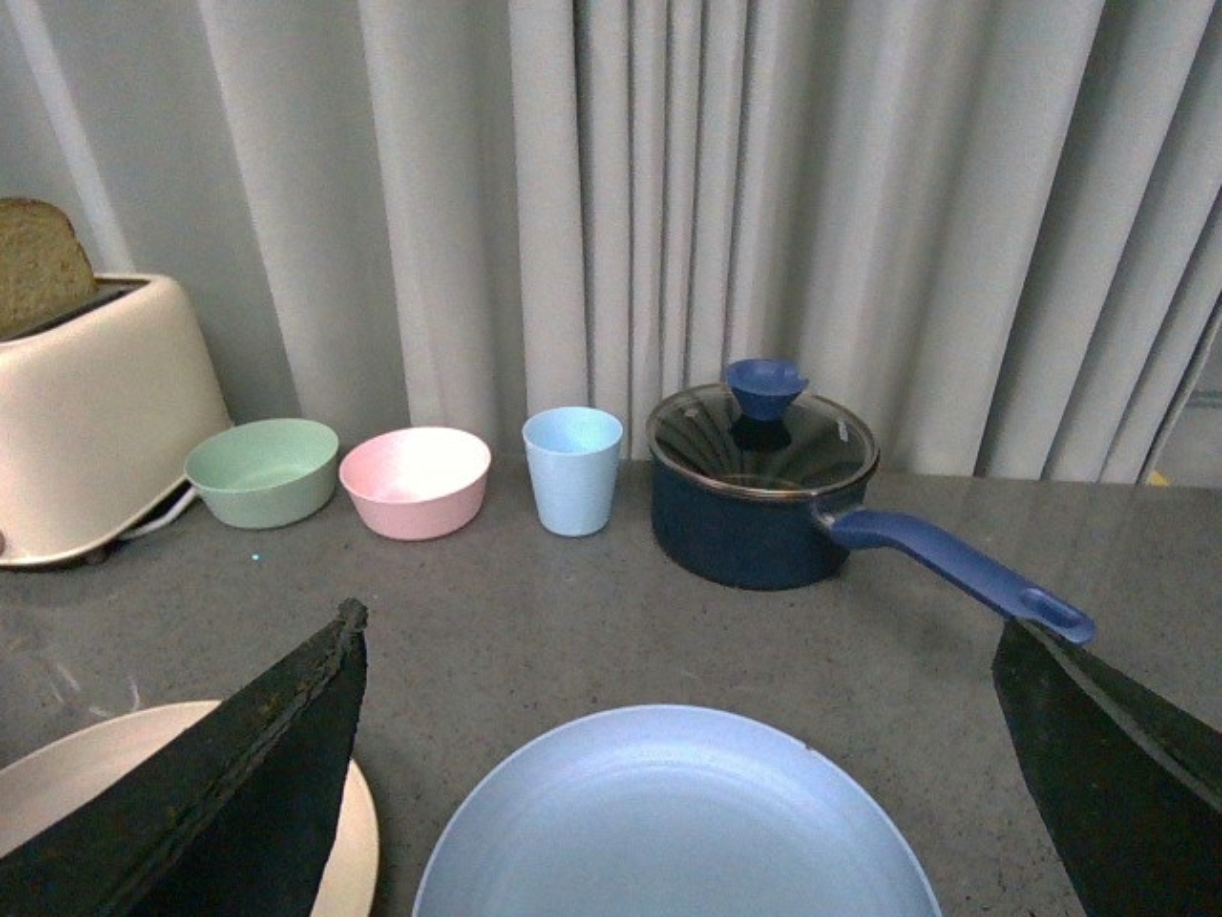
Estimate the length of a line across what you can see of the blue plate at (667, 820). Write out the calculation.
True size ≈ 20.0 cm
Opposite edges: (457, 810), (883, 810)
Size in the image = 883 - 457 = 426 px
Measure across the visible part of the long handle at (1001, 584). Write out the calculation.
True size ≈ 16.5 cm
Opposite edges: (836, 512), (1095, 626)
Size in the image = sqrt((1095 - 836)^2 + (626 - 512)^2) = 283 px
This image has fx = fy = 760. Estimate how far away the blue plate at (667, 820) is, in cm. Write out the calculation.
Depth = focal length * true size / size in the image = 760 * 20.0 / 426 = 35.7 cm
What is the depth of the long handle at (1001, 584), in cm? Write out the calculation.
Depth = focal length * true size / size in the image = 760 * 16.5 / 283 = 44.3 cm
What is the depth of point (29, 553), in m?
0.527
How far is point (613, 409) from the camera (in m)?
0.670
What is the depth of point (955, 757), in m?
0.420
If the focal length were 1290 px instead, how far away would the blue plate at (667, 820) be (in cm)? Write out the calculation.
Depth = focal length * true size / size in the image = 1290 * 20.0 / 426 = 60.6 cm
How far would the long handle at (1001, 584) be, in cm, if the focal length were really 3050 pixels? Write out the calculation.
Depth = focal length * true size / size in the image = 3050 * 16.5 / 283 = 177.8 cm
